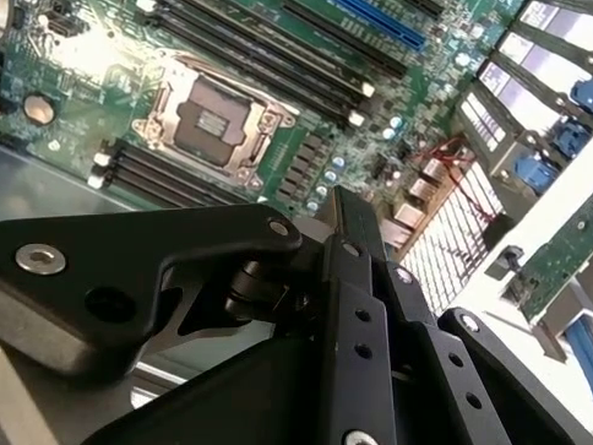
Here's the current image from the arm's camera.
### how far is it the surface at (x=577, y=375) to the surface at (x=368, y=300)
48 cm

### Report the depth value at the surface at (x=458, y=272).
25 cm

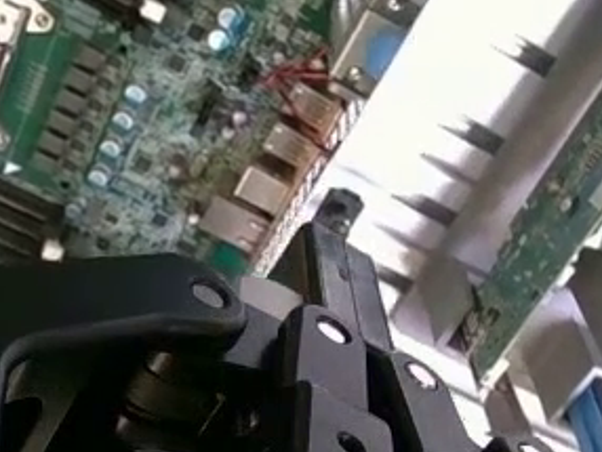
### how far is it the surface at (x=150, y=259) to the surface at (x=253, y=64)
23 cm

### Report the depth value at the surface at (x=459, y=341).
36 cm

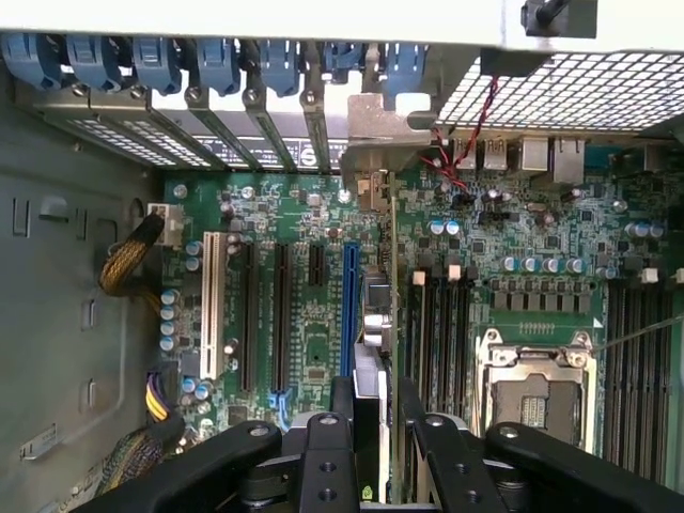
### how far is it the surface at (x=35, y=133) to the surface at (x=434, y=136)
18 cm

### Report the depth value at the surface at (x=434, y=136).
23 cm

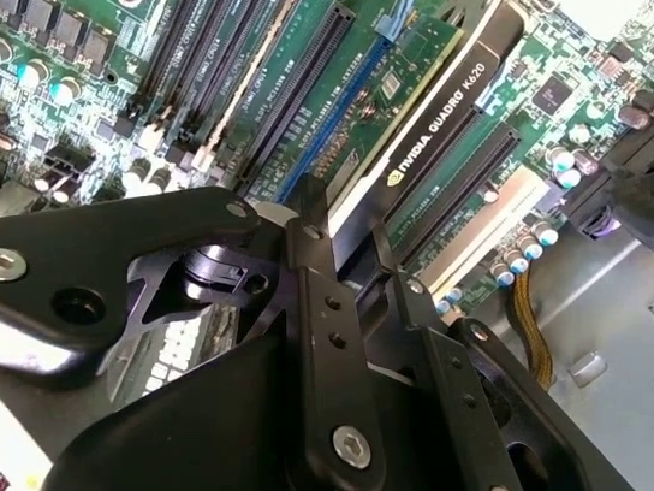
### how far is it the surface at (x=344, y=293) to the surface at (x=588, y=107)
15 cm

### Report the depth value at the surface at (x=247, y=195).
21 cm

